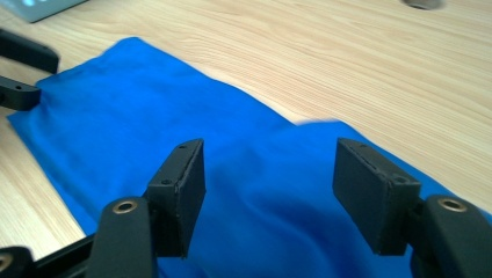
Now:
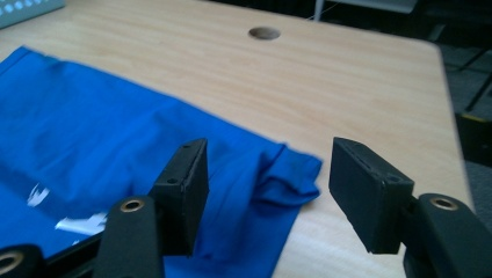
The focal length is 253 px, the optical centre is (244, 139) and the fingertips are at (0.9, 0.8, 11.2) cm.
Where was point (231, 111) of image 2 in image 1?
[402, 99]
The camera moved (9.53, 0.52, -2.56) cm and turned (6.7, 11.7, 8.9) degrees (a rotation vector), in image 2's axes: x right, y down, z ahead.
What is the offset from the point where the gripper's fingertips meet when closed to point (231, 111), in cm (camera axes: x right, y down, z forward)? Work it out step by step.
Same point in image 1: (402, 99)
Lens distortion: small
With the camera's turn undone = (402, 99) rotated by (-6.7, -11.7, -8.9) degrees = (331, 114)
Disparity in x = 331 - 231 = 100 px
Pixels from centre = 331 - 244 = 87 px
Depth = (focal length * move right - pixels from centre * move ahead) / disparity = (253 * 9.53 - 87 * (-2.56)) / 100 = (2411.09 - (-222.72)) / 100 = 2633.81 / 100 = 26.3 cm
Right of the camera = (x - centre x) * depth / focal length = (231 - 244) * 26.3 / 253 = -1.4 cm
Down from the camera = (y - centre y) * depth / focal length = (111 - 139) * 26.3 / 253 = -2.9 cm
From the fingertips = (right, down, depth) - fingertips = (-1.4, -2.9, 26.3) - (0.9, 0.8, 11.2) = (-2.3, -3.7, 15.1) cm
Would the fingertips close on that exact spot? no
